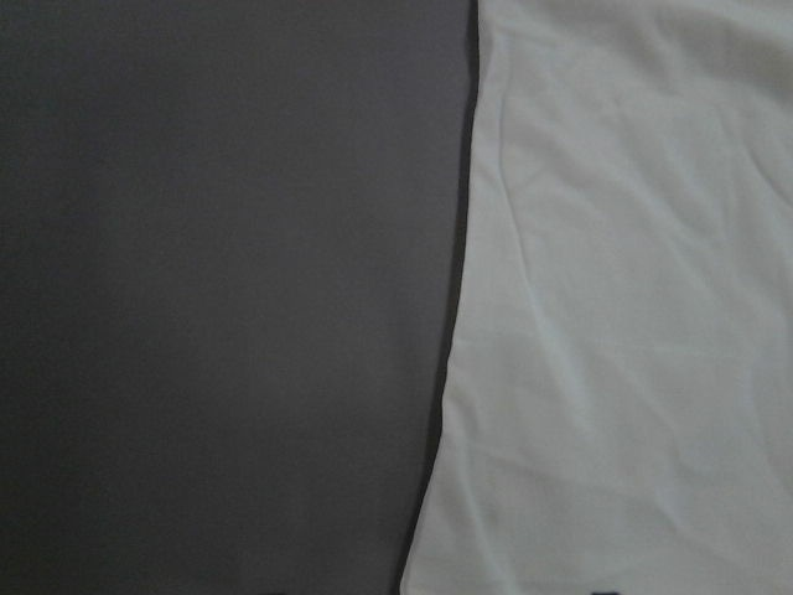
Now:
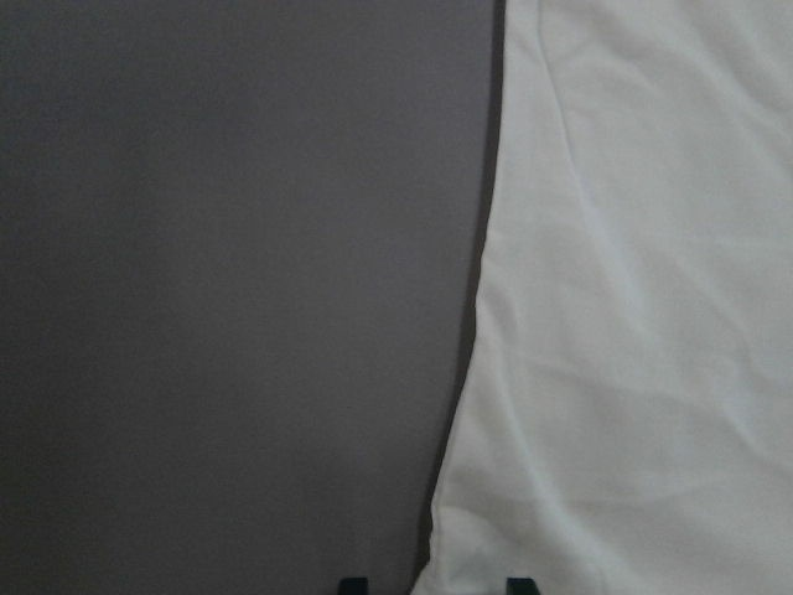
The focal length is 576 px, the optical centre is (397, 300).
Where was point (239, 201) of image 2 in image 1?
[234, 310]
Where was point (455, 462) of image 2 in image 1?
[422, 548]
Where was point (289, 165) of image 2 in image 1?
[279, 278]
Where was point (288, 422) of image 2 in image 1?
[273, 511]
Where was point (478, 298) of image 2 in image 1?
[444, 398]
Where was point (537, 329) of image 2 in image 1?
[495, 426]
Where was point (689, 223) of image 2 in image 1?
[627, 333]
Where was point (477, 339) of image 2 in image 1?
[443, 435]
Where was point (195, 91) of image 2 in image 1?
[196, 210]
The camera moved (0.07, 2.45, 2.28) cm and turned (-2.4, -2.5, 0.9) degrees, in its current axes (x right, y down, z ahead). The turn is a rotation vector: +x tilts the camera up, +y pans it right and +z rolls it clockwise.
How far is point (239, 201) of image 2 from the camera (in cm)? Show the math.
Match in image 1: (234, 310)
Lens distortion: small
Without the rotation = (234, 310) rotated by (2.4, 2.5, -0.9) degrees = (261, 288)
Parallax in y = 288 - 201 = 87 px
Pixels from centre = 288 - 300 = -12 px
Depth = (focal length * move down - pixels from centre * move ahead) / parallax = (576 * 2.45 - (-12) * 2.28) / 87 = (1411.2 - (-27.36)) / 87 = 1438.56 / 87 = 16.5 cm
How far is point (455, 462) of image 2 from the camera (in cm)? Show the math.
Match in image 1: (422, 548)
Lens distortion: small
Without the rotation = (422, 548) rotated by (2.4, 2.5, -0.9) degrees = (450, 520)
Parallax in y = 520 - 462 = 58 px
Pixels from centre = 520 - 300 = 220 px
Depth = (focal length * move down - pixels from centre * move ahead) / parallax = (576 * 2.45 - 220 * 2.28) / 58 = (1411.2 - 501.6) / 58 = 909.6 / 58 = 15.7 cm
